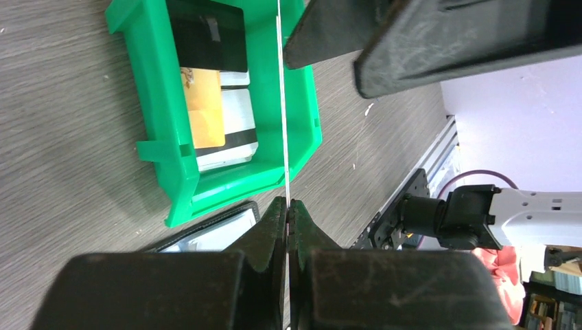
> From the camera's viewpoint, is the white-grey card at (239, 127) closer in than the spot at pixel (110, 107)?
no
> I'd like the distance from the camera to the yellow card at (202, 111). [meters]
0.232 meters
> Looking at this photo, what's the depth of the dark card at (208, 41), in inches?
9.2 inches
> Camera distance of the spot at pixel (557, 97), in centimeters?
54.4 centimeters
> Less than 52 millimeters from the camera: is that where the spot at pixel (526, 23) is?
no
